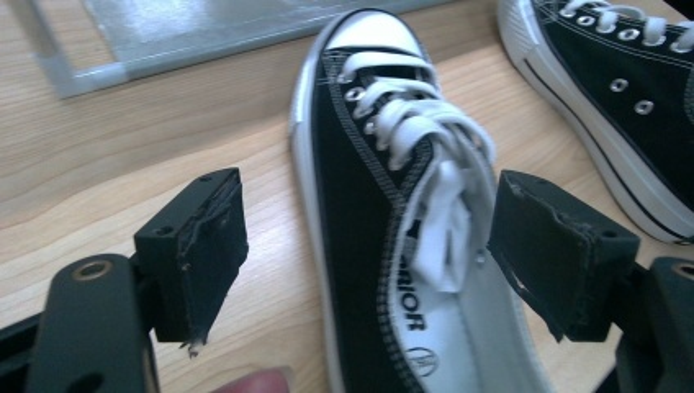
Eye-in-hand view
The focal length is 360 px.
Depth comparison between the spot at pixel (396,133) and the spot at pixel (95,95): which is farther? -> The more distant is the spot at pixel (95,95).
Depth comparison between the spot at pixel (157,169) and the spot at pixel (326,295): which is farther? -> The more distant is the spot at pixel (157,169).
Depth comparison between the spot at pixel (162,279) and the spot at pixel (146,45): which is farther? -> The more distant is the spot at pixel (146,45).
Need depth of the spot at pixel (202,274) from the camera. Give it in cm. -> 8.0 cm or so.
need distance the spot at pixel (162,279) to the spot at pixel (396,133)
Give it in cm. -> Best guess: 10.4 cm.
